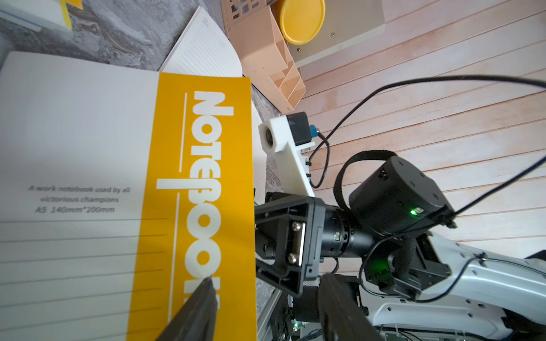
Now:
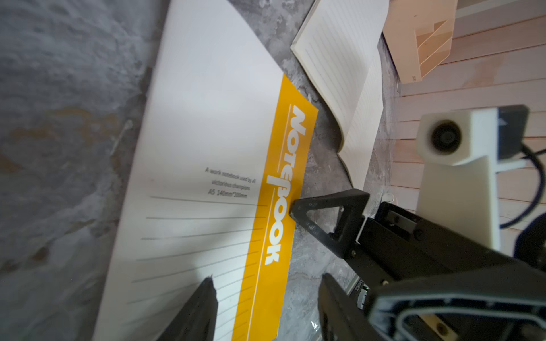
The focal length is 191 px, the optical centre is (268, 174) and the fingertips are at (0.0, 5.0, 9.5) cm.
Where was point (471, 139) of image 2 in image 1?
[274, 134]
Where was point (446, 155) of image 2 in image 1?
[272, 146]
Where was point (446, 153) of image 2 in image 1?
[271, 145]
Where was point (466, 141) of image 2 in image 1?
[273, 136]
